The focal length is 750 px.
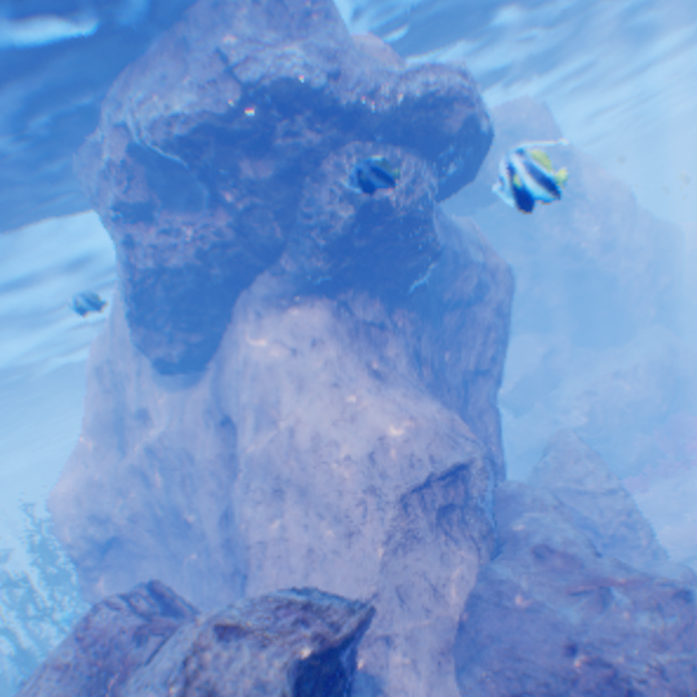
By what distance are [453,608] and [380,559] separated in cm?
124

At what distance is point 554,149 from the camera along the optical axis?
2603cm

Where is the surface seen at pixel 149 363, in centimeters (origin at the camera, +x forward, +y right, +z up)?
(1574, -395, -46)

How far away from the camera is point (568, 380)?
26.4 metres

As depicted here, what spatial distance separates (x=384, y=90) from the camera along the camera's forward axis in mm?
11471

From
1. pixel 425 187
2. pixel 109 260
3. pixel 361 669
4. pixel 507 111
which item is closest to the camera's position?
pixel 361 669

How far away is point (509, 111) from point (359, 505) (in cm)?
1911

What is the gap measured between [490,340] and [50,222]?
1014 cm

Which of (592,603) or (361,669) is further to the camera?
(361,669)

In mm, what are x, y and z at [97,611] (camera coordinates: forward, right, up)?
(8118, -2749, -2924)

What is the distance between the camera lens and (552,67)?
25.1 meters

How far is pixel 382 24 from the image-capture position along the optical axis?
16504mm

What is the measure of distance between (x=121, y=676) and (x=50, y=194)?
11.9 meters

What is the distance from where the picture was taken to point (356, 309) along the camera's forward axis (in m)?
12.6

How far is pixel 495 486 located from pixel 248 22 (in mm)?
7970

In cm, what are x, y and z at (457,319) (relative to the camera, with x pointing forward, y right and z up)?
(1506, 220, 46)

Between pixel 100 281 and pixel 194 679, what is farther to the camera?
pixel 100 281

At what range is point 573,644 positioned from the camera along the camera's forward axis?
8295 millimetres

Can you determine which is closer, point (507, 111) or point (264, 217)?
point (264, 217)

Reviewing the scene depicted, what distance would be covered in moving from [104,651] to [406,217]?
7.41 m

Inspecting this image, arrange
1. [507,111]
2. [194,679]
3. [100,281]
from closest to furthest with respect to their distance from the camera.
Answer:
[194,679]
[100,281]
[507,111]

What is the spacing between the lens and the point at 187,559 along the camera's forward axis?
48.0 ft

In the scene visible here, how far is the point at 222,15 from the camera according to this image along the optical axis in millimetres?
12516
